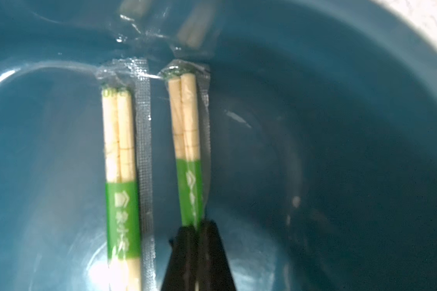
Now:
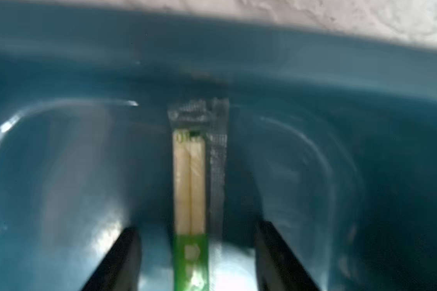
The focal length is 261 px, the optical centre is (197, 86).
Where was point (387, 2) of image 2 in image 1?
out of view
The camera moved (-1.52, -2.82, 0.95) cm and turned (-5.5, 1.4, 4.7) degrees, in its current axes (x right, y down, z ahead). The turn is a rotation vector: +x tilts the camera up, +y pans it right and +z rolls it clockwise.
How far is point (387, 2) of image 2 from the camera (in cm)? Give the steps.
Same point in image 1: out of view, so can't triangulate
Depth ≈ 9.0 cm
